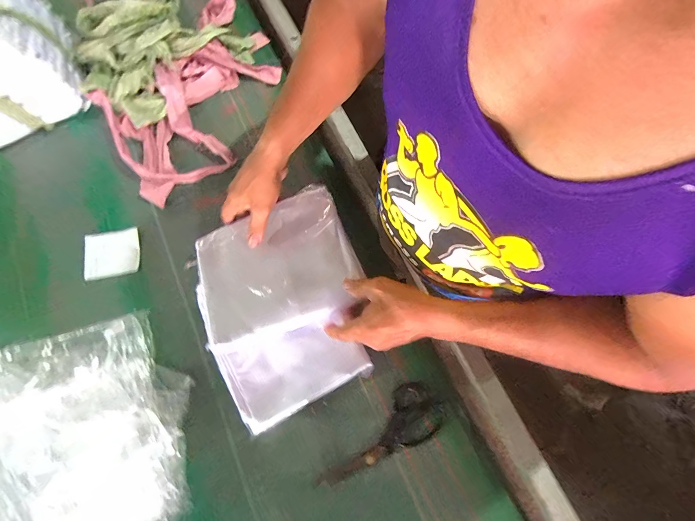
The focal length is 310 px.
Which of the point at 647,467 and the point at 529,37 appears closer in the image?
the point at 529,37

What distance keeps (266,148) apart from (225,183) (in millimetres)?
192

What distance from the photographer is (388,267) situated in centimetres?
110.1

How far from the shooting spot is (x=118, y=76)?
60.0 cm

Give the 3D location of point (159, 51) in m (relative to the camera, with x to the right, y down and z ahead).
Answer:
(-0.362, -0.401, 0.603)

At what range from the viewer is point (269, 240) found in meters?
0.493

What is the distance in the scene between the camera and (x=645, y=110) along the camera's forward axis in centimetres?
15.0

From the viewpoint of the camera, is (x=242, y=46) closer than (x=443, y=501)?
No

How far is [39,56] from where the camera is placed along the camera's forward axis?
533 mm

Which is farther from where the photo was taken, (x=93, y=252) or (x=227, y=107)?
(x=227, y=107)

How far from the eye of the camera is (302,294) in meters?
0.445

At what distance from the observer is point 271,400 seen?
0.458 meters

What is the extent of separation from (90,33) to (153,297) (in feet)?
1.761

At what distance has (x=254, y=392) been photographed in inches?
18.18

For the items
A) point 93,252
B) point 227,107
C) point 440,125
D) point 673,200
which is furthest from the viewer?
point 227,107

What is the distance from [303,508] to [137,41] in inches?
33.51

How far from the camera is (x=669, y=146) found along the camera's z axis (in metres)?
0.150

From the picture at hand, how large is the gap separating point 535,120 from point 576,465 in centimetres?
160.8

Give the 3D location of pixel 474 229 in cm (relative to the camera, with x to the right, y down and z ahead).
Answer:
(11.4, -2.7, 28.2)

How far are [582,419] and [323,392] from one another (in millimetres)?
1354

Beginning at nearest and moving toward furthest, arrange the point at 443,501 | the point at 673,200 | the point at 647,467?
the point at 673,200, the point at 443,501, the point at 647,467

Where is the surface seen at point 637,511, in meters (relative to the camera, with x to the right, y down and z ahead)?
(1.083, 0.940, 1.172)

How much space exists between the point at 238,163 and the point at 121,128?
241 millimetres
